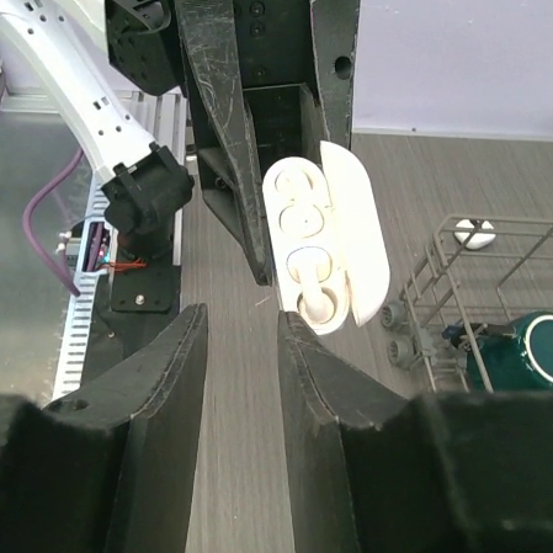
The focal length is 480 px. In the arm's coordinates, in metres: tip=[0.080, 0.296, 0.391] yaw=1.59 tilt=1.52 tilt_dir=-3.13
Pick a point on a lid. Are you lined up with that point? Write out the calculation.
Lid: pixel (361, 242)
Spot straight below the gripper: (203, 523)
Offset right in the image ≈ 0.042 m
Offset up in the image ≈ 0.031 m
Image right, in the arm's axes = (cos(yaw), sin(yaw)) = (cos(1.59), sin(1.59)) = (-0.019, 1.000)
Image up, in the arm's axes = (-sin(yaw), cos(yaw)) = (-1.000, -0.019)
Move = offset right * image right + offset up * image up = 0.042 * (-0.019, 1.000) + 0.031 * (-1.000, -0.019) = (-0.032, 0.041) m
New position = tip + move = (0.080, 0.296) + (-0.032, 0.041) = (0.048, 0.337) m
Length of the move = sqrt((-0.032)^2 + 0.041^2) = 0.052 m
Lined up (within 0.02 m)? 0.052 >= 0.02, so no
